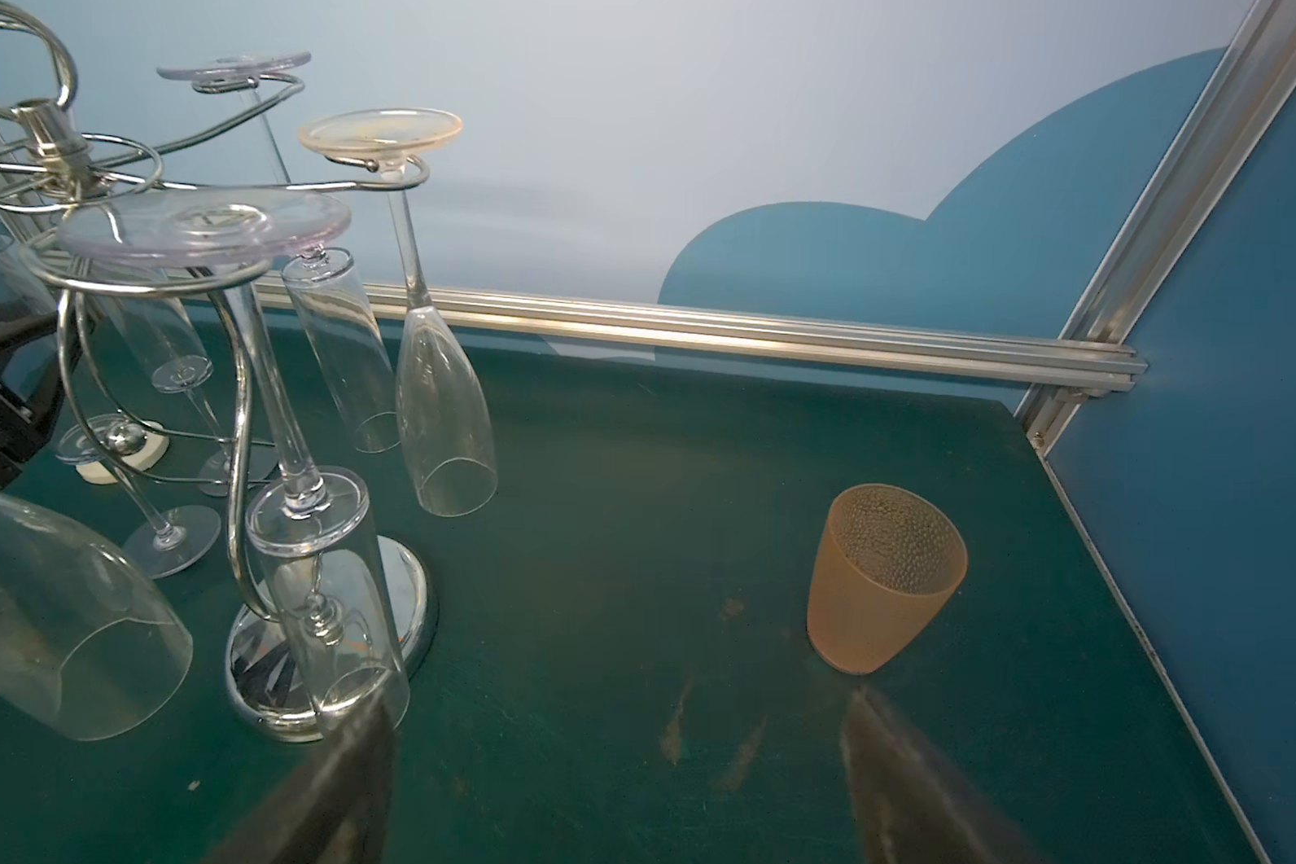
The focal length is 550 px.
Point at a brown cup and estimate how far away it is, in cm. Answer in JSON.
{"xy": [893, 550], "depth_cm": 35.9}
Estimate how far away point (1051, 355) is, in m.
0.53
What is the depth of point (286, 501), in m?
0.21
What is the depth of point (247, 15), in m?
0.51
